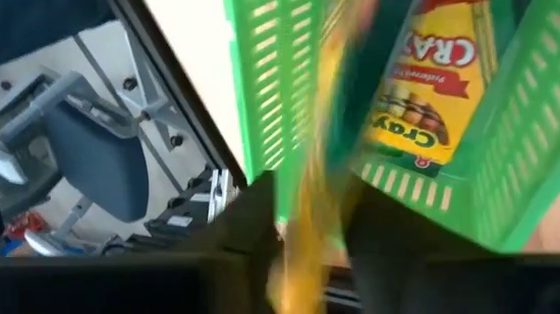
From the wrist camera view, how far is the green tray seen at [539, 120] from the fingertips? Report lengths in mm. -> 79
